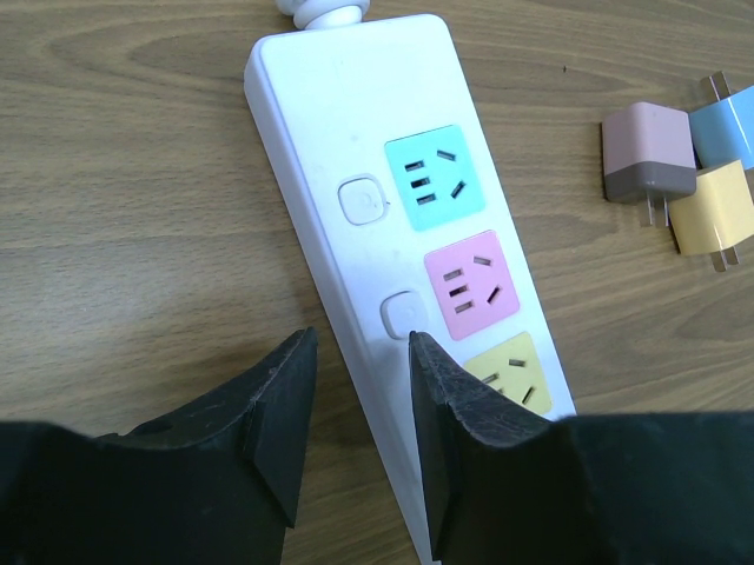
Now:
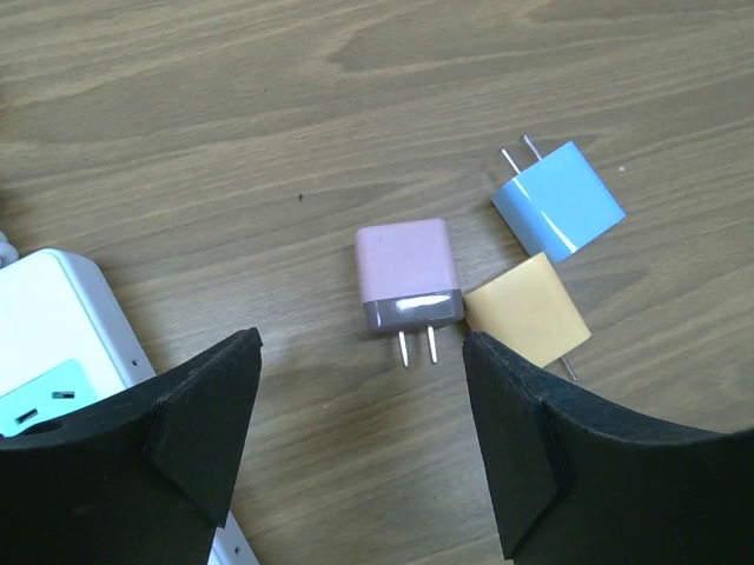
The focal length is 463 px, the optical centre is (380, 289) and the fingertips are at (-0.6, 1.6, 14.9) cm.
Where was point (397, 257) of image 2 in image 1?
[663, 131]
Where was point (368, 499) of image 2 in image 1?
[595, 335]
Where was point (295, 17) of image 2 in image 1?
out of view
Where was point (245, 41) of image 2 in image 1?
out of view
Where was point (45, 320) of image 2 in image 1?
[433, 79]
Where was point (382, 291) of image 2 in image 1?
[654, 154]
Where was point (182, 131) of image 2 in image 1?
out of view
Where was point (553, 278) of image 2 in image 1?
[744, 181]
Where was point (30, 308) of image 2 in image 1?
[420, 63]
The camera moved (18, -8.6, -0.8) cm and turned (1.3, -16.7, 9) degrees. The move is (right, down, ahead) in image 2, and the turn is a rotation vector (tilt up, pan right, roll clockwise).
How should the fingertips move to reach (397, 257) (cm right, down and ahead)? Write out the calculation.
In image 1: (663, 131)
Lens distortion: small
Without the rotation = (663, 131) rotated by (-1.3, 16.7, -9) degrees = (852, 38)
Parallax in x = 852 − 397 = 455 px
Pixels from centre = 852 − 380 = 472 px
Depth = (focal length × move right − pixels from centre × move ahead) ÷ parallax = (463 × 18 − 472 × (-0.8)) ÷ 455 = (8334 − (-377.6)) ÷ 455 = 8711.6 ÷ 455 = 19.1 cm
Right of the camera = (x − centre x) × depth ÷ focal length = (397 − 380) × 19.1 ÷ 463 = 0.7 cm
Down from the camera = (y − centre y) × depth ÷ focal length = (257 − 289) × 19.1 ÷ 463 = -1.3 cm
Offset = (right, down, depth) − fingertips = (0.7, -1.3, 19.1) − (-0.6, 1.6, 14.9) = (1.3, -2.9, 4.2) cm
Between the fingers? no
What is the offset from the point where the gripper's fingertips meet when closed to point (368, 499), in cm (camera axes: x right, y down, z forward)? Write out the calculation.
In image 1: (595, 335)
Lens distortion: small
Without the rotation = (595, 335) rotated by (-1.3, 16.7, -9) degrees = (798, 303)
Parallax in x = 798 − 368 = 430 px
Pixels from centre = 798 − 380 = 418 px
Depth = (focal length × move right − pixels from centre × move ahead) ÷ parallax = (463 × 18 − 418 × (-0.8)) ÷ 430 = (8334 − (-334.4)) ÷ 430 = 8668.4 ÷ 430 = 20.2 cm
Right of the camera = (x − centre x) × depth ÷ focal length = (368 − 380) × 20.2 ÷ 463 = -0.5 cm
Down from the camera = (y − centre y) × depth ÷ focal length = (499 − 289) × 20.2 ÷ 463 = 9.2 cm
Offset = (right, down, depth) − fingertips = (-0.5, 9.2, 20.2) − (-0.6, 1.6, 14.9) = (0.1, 7.6, 5.3) cm
Between the fingers? no
